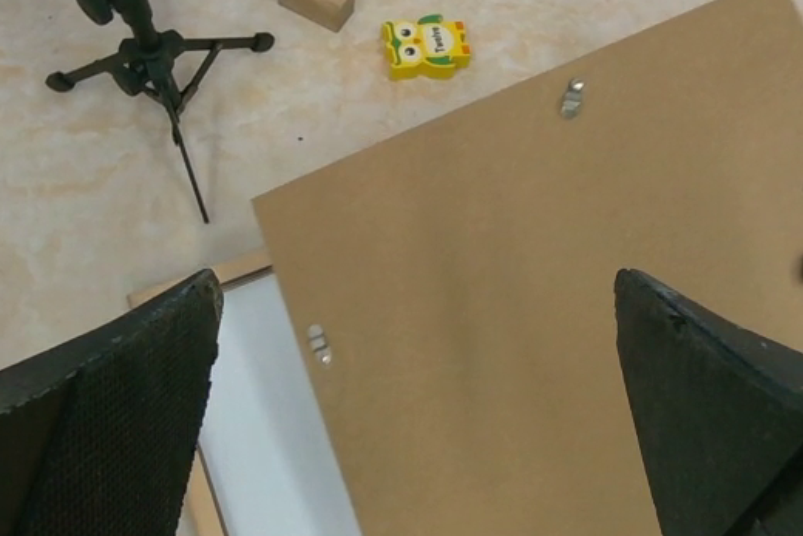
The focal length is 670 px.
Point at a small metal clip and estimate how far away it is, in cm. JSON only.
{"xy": [578, 84], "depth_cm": 34.2}
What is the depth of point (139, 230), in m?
0.48
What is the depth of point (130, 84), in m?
0.44
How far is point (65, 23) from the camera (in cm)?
54.6
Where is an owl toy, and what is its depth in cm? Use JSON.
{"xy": [428, 50], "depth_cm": 55.4}
